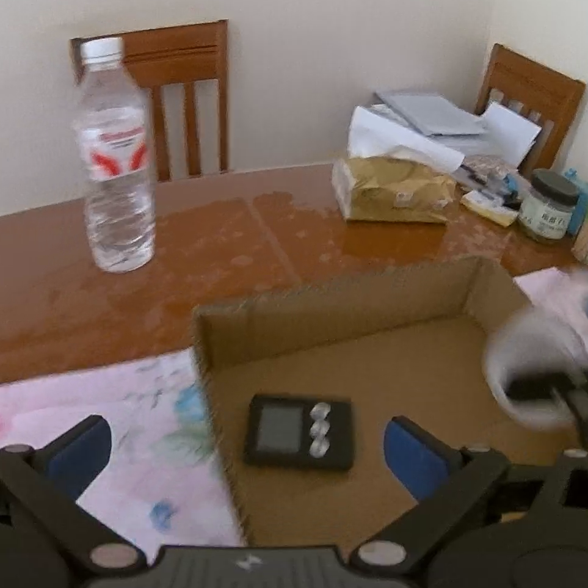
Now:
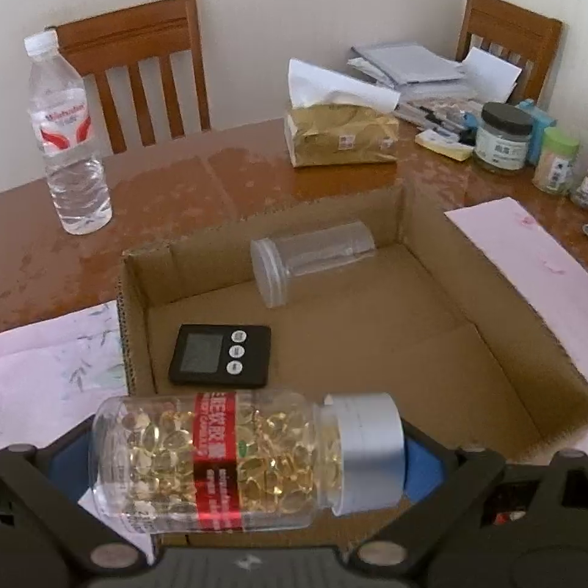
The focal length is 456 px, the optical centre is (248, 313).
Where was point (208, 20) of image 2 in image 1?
[235, 50]
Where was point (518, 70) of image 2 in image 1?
[537, 129]
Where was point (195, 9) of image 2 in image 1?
[225, 37]
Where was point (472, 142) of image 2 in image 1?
[515, 207]
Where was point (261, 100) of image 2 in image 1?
[277, 140]
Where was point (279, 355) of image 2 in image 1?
[360, 433]
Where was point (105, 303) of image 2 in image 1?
[155, 358]
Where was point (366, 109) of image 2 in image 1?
[424, 166]
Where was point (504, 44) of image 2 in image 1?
[524, 101]
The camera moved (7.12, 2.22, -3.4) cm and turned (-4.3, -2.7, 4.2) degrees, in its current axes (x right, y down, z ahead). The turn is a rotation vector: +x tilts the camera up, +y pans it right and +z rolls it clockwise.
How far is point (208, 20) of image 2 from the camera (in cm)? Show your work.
Same point in image 1: (235, 50)
Lens distortion: too large to triangulate
Depth by eye ≈ 103.1 cm
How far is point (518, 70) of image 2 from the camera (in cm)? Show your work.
Same point in image 1: (537, 129)
Lens distortion: too large to triangulate
Depth by eye ≈ 100.7 cm
